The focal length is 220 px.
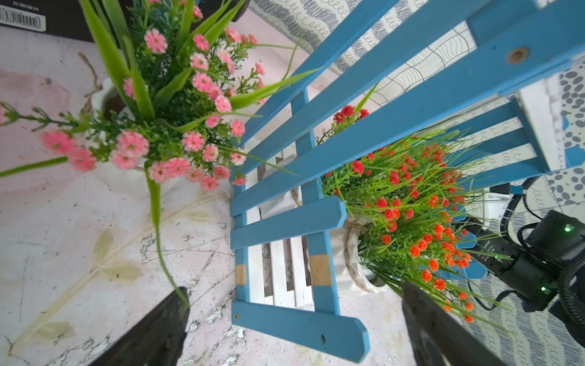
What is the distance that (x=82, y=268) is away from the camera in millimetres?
188

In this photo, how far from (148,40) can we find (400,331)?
526 millimetres

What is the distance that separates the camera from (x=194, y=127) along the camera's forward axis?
0.126 m

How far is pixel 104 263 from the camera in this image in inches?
7.76

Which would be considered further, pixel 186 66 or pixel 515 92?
pixel 186 66

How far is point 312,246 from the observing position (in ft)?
0.559

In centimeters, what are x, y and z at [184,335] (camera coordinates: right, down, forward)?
(-4.6, 6.0, 9.7)

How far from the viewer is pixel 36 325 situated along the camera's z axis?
166mm

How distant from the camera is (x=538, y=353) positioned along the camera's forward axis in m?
0.515

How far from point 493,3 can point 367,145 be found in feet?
0.263

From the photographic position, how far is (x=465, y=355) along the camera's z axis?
0.063m

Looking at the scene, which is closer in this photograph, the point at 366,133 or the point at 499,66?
the point at 499,66

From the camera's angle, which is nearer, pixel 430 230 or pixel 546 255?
pixel 430 230

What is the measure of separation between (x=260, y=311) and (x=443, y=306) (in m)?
0.160

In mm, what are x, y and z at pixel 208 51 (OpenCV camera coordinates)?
(-59, -86, 152)

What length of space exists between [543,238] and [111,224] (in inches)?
21.14

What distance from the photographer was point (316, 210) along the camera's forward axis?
0.539 ft

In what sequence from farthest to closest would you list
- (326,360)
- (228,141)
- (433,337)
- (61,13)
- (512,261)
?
(512,261) > (326,360) > (61,13) > (228,141) > (433,337)

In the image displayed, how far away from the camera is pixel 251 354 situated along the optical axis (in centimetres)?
24.9

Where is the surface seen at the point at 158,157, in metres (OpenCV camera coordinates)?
(-0.068, -0.012, 0.114)

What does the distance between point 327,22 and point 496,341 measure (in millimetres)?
844

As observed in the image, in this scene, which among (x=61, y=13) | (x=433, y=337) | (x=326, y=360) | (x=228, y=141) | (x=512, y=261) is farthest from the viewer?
(x=512, y=261)

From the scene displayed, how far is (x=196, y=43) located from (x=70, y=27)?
6.65 inches
